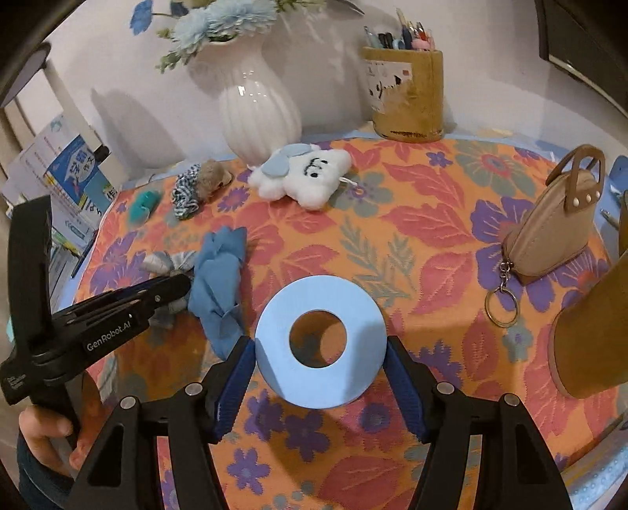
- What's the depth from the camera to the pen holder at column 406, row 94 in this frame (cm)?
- Approximately 18.6 centimetres.
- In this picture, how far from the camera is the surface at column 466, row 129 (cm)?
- 23.8 centimetres, roughly.
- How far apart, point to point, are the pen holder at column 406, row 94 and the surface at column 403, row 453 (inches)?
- Best guess: 12.0 inches.
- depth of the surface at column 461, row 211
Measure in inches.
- 6.9 inches or so.
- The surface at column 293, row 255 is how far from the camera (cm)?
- Roughly 19.0 centimetres from the viewpoint.
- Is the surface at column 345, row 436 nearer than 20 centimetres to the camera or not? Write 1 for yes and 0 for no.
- 1
